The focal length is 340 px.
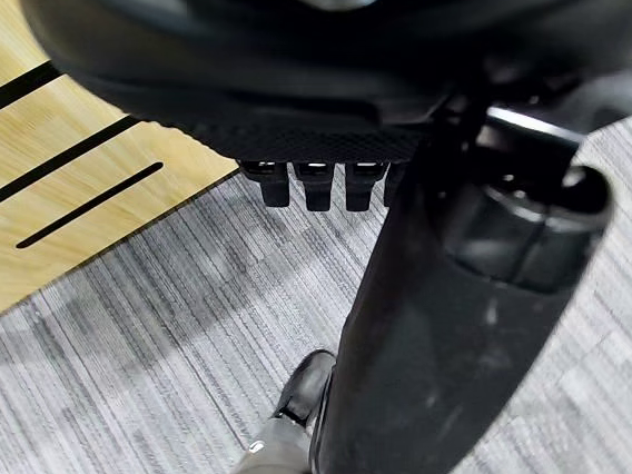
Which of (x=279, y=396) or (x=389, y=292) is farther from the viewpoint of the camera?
(x=279, y=396)

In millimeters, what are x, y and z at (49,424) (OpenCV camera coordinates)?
(-437, 310, 584)

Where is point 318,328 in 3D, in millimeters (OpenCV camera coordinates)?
(6, 165, 602)

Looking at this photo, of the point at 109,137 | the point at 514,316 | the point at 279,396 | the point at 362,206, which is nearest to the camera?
the point at 514,316

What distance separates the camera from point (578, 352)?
0.580m

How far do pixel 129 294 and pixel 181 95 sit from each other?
0.656 metres

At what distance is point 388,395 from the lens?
0.250 feet

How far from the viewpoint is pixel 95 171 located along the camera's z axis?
413 mm

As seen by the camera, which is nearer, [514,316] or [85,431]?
[514,316]

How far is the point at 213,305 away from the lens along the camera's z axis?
617 millimetres

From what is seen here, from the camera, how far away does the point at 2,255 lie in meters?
0.437

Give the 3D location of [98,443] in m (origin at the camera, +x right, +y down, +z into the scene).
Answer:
(-0.355, 0.339, 0.575)

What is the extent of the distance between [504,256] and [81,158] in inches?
17.35

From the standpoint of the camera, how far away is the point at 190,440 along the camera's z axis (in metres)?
0.571

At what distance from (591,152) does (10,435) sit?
3.912 feet

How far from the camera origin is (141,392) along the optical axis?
590 mm

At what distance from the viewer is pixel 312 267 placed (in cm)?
62.6

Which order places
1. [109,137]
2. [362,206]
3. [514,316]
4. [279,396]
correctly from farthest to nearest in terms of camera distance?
[279,396]
[109,137]
[362,206]
[514,316]

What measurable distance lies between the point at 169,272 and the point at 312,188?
0.556m

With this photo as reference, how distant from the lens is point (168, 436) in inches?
22.57

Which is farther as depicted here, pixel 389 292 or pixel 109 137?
pixel 109 137

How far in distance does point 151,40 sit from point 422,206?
0.047 m

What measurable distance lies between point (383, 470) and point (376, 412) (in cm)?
2.3
